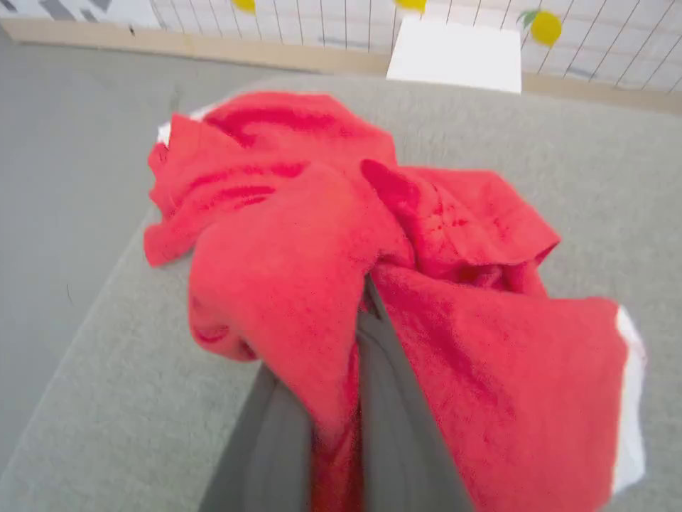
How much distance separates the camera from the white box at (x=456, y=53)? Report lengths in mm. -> 631 mm.
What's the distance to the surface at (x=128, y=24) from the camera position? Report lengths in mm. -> 827 mm.
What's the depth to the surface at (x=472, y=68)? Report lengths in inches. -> 24.0 in.
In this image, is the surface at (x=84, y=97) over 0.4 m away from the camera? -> Yep.
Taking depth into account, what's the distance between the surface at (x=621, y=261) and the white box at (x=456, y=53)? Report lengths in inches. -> 22.7 in.
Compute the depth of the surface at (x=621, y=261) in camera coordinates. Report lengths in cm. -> 19.2 cm.
